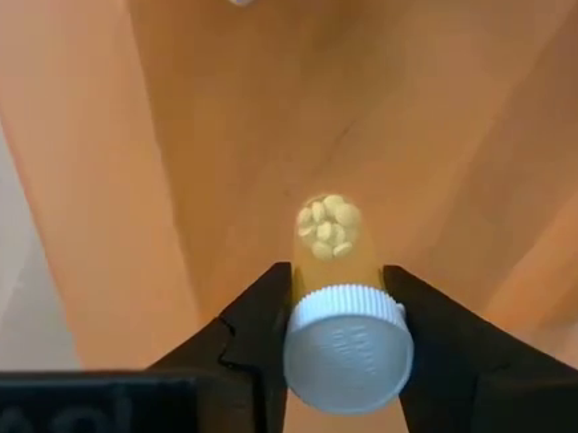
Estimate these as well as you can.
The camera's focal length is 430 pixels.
**Quick one: depth of the surface at (307, 201)? Use cm.**
16.3 cm

**In the actual world, the white cap near (347, 349) is how far from the basket floor near (473, 130)? Use cm.**
10.0 cm

**the depth at the white cap near (347, 349)? Use cm.**
8.3 cm

**Let me know the depth of the surface at (258, 97). Use cm.**
14.9 cm

**Where along the depth axis is the surface at (455, 100), counting from the camera? Use cm.**
14.4 cm

**please estimate depth for the surface at (68, 148)
Use cm.**
15.9 cm

**Please compare the pill bottle near (334, 238) and the surface at (554, 183) and say which is nearer to the camera.**
the pill bottle near (334, 238)

**Give the depth of the basket floor near (473, 130) relative to the camera. Use cm.**
14.7 cm

